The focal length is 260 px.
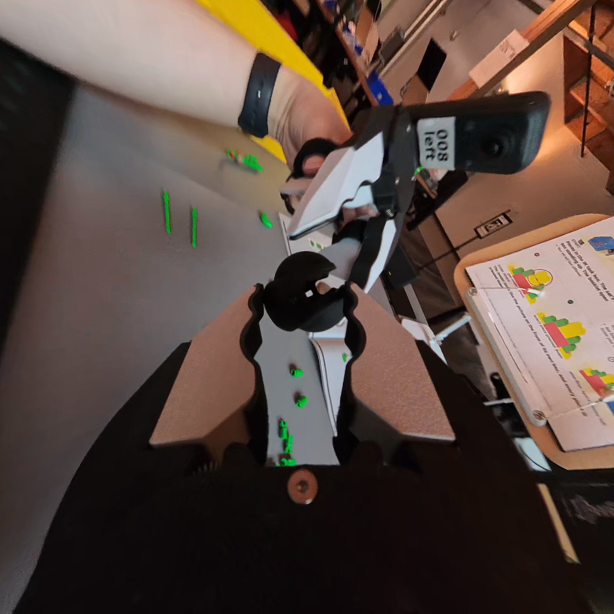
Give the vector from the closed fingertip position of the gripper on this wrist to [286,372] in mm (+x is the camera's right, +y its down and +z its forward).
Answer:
(-19, 80, 108)

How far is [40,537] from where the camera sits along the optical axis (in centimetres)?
11.8

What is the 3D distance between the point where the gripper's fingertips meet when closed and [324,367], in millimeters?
168

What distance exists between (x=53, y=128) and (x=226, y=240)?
0.147m

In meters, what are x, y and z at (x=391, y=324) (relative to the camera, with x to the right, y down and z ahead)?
(0.033, 0.007, 0.101)

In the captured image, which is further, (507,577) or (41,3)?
(41,3)

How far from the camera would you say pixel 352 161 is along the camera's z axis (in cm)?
14.4

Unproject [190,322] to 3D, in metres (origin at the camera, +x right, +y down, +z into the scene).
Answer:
(-0.097, 0.013, 0.214)

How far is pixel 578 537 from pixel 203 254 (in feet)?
1.529

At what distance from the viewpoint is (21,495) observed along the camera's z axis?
120mm

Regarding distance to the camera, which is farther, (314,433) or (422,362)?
(314,433)

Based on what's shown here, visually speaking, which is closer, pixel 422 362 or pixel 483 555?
pixel 483 555

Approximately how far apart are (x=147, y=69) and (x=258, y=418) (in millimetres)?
285

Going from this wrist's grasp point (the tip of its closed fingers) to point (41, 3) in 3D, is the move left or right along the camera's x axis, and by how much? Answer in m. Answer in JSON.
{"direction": "left", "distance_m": 0.169}

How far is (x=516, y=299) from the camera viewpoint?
15.90 inches

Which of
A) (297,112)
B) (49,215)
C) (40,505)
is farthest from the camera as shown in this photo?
(297,112)

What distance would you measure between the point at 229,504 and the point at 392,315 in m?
0.499

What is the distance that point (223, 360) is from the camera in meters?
0.084

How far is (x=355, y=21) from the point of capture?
129.23 inches

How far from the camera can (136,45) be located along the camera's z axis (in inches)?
7.72

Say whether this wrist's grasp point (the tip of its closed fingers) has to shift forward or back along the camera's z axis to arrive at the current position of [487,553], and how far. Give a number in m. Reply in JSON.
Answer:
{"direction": "back", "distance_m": 0.111}

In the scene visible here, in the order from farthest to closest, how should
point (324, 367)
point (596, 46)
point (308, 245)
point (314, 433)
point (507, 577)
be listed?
point (596, 46) → point (308, 245) → point (324, 367) → point (314, 433) → point (507, 577)

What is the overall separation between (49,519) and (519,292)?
0.553 m

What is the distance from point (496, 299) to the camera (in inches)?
16.28

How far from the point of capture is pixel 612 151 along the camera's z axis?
4.951 metres

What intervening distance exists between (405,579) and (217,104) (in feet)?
1.034

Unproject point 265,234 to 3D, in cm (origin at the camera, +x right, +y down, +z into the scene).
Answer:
(-5.4, -9.4, 33.6)
